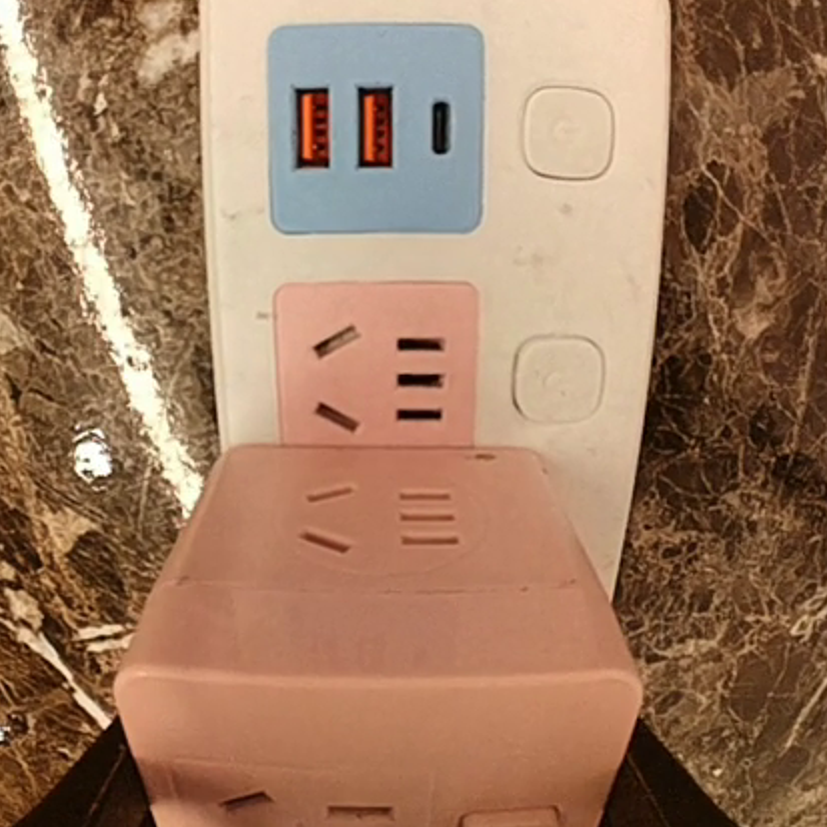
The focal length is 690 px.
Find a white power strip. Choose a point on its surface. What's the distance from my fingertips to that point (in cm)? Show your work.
Where the fingertips would meet: at (380, 728), depth ≈ 9.4 cm
White power strip: at (559, 247), depth ≈ 10.9 cm
Forward = object depth − fingertip depth = 10.9 − 9.4 = 1.5 cm
Right of the fingertips ≈ 2.9 cm
Down from the fingertips ≈ -7.4 cm
Distance = √(forward² + right² + down²) = √(1.5² + 2.9² + (-7.4)²) = 8.1 cm
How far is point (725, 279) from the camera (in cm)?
14.0
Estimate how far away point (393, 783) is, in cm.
6.9
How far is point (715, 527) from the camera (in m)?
0.16
